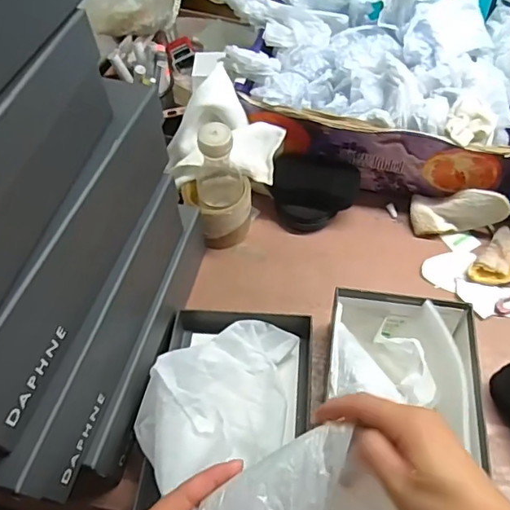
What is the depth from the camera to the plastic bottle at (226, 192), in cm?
63.2
